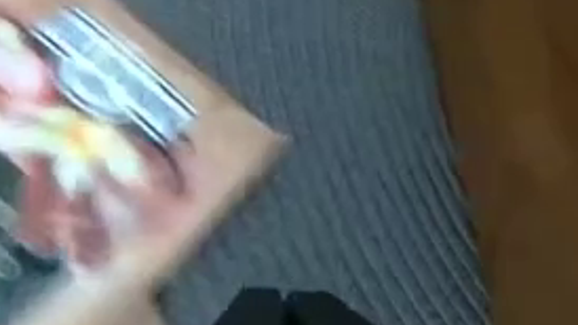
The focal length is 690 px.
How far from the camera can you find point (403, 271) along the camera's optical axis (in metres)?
0.154

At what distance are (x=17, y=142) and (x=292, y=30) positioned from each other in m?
0.082

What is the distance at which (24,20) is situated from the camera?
133 millimetres

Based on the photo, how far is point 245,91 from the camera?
0.157 meters

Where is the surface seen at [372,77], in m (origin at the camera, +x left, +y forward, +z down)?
(-0.021, 0.185, -0.022)

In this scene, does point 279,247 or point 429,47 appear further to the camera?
point 429,47

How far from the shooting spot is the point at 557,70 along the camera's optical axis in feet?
0.527

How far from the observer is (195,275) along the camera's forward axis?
0.126m

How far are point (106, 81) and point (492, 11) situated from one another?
101 millimetres

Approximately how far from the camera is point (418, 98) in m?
0.189

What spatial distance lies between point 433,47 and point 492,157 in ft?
0.147

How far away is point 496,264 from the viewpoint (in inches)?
6.46

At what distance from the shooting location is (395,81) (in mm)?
188

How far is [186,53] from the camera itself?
0.153 metres

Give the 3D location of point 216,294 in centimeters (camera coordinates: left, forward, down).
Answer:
(1.4, 12.6, 2.5)

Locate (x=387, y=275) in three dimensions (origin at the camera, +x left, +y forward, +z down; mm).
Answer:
(-21, 151, 25)

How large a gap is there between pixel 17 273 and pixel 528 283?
108 millimetres

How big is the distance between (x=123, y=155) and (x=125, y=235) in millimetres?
17

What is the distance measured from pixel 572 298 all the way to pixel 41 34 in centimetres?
12.1
